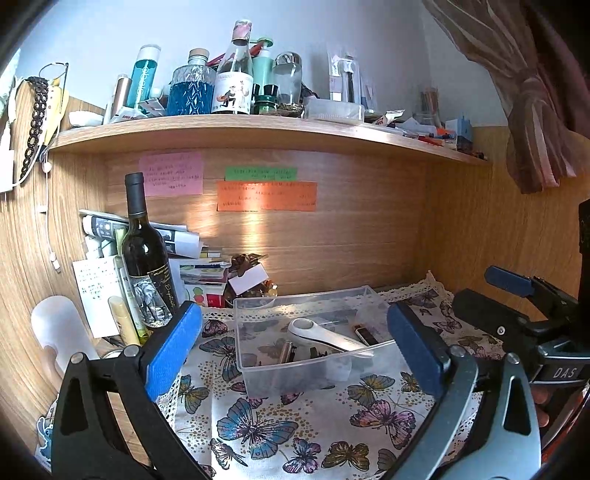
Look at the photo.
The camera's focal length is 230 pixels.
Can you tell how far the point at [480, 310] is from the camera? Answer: 9.0 cm
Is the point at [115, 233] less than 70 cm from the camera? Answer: yes
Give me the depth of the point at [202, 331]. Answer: 35.6 cm
